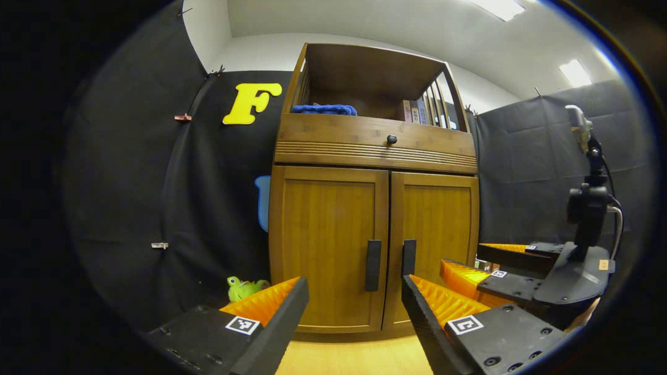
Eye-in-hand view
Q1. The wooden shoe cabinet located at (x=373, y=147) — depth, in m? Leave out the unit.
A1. 0.469

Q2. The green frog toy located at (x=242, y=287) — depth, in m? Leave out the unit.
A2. 0.494

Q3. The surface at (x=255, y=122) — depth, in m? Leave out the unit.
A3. 0.923

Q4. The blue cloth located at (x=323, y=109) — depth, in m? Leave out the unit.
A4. 0.536

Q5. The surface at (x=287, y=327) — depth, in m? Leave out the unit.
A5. 0.089

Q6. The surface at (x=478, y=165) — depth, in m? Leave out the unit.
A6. 1.163

